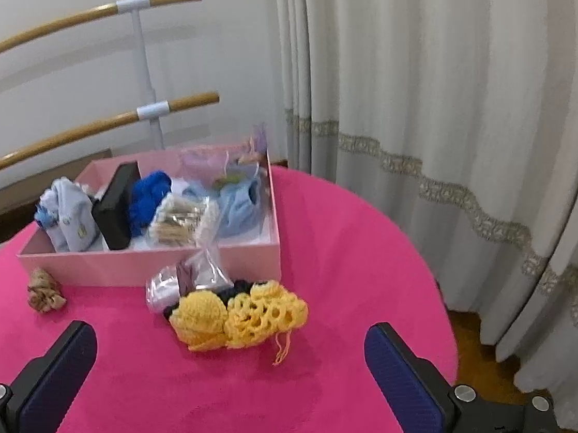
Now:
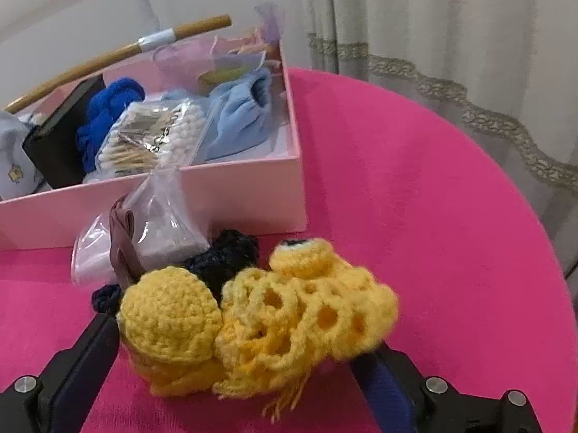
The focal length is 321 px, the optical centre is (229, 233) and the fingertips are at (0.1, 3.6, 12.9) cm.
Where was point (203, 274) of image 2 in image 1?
[222, 295]
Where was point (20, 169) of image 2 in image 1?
[85, 228]
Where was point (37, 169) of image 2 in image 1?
[100, 231]
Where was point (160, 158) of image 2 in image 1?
[195, 235]
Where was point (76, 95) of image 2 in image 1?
[122, 179]
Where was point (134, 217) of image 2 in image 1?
[193, 269]
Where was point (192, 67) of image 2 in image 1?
[210, 172]
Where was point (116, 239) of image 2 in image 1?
[183, 281]
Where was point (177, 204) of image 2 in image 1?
[217, 265]
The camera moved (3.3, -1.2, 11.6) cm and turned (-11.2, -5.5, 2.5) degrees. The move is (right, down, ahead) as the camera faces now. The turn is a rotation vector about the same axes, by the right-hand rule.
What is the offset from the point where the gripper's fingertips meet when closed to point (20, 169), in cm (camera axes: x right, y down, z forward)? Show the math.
Same point in image 1: (85, 228)
Lens distortion: too large to triangulate
Depth ≈ 19.2 cm
Right of the camera ≈ -15.0 cm
Down from the camera ≈ -4.7 cm
From the fingertips = (right, down, depth) - fingertips = (-15.0, -4.7, 19.2) - (0.1, 3.6, 12.9) = (-15.1, -8.3, 6.3) cm
Is that point where the fingertips would close? no
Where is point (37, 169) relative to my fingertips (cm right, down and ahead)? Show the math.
Same point in image 1: (100, 231)
Lens distortion: too large to triangulate
Depth ≈ 19.0 cm
Right of the camera ≈ -13.3 cm
Down from the camera ≈ -4.5 cm
From the fingertips = (right, down, depth) - fingertips = (-13.3, -4.5, 19.0) - (0.1, 3.6, 12.9) = (-13.4, -8.1, 6.1) cm
Is that point where the fingertips would close? no
